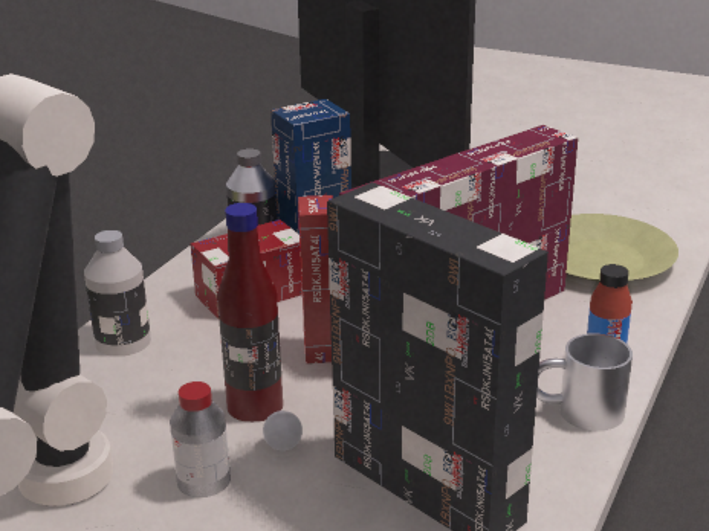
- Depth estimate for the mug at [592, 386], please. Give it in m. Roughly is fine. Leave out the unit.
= 1.1
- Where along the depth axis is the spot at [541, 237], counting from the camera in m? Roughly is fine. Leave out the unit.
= 1.3
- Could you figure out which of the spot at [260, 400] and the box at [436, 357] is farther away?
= spot at [260, 400]
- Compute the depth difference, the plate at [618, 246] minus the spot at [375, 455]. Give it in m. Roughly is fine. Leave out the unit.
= 0.4
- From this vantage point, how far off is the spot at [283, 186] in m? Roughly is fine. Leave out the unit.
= 1.4
